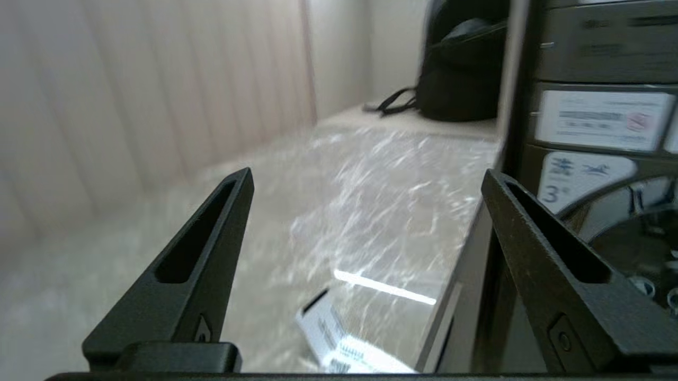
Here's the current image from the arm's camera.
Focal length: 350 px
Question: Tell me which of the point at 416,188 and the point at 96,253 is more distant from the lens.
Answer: The point at 416,188 is further.

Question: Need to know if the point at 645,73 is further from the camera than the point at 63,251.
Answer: yes

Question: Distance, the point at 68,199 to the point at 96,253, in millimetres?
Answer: Looks like 125 millimeters.

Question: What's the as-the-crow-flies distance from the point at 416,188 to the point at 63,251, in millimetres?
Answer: I get 485 millimeters.

